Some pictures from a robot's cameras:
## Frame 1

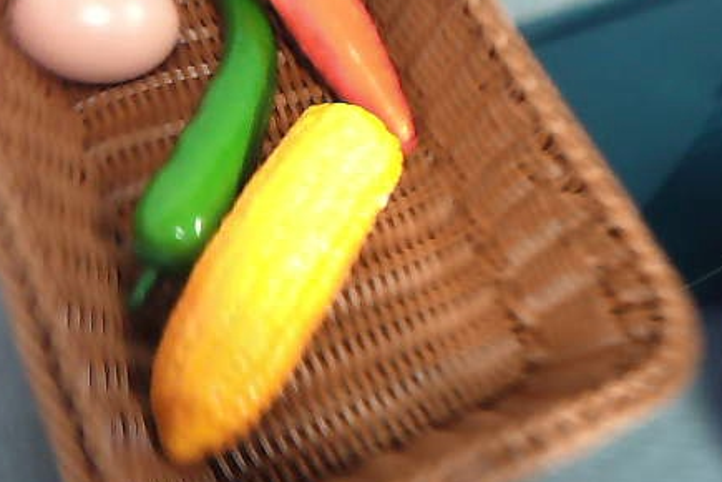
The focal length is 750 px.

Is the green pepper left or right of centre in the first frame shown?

left

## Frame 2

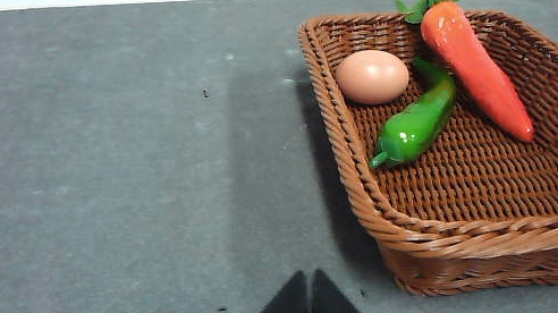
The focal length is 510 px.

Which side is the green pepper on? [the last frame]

right

